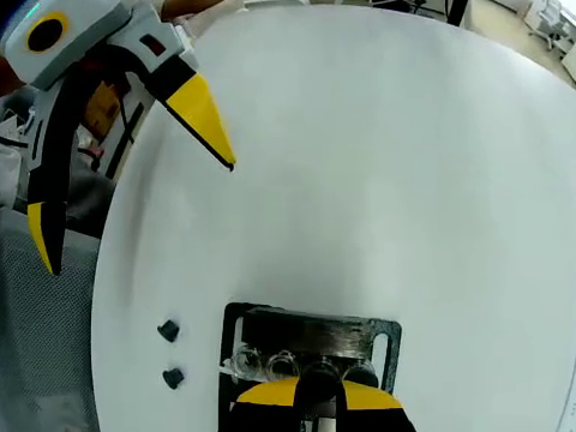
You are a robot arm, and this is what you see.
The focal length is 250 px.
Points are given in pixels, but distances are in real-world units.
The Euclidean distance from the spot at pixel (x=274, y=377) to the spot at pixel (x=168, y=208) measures 189 millimetres.
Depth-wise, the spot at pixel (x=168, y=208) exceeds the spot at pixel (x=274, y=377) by 113 millimetres.
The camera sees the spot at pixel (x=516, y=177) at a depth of 194 millimetres.
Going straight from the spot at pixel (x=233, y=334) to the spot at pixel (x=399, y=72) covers 337 millimetres.
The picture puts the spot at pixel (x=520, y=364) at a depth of 131 millimetres.
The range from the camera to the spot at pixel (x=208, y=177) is 241 millimetres.
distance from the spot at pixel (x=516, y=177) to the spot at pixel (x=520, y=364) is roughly 198 millimetres
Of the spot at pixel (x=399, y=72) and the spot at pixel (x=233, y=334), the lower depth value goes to the spot at pixel (x=233, y=334).
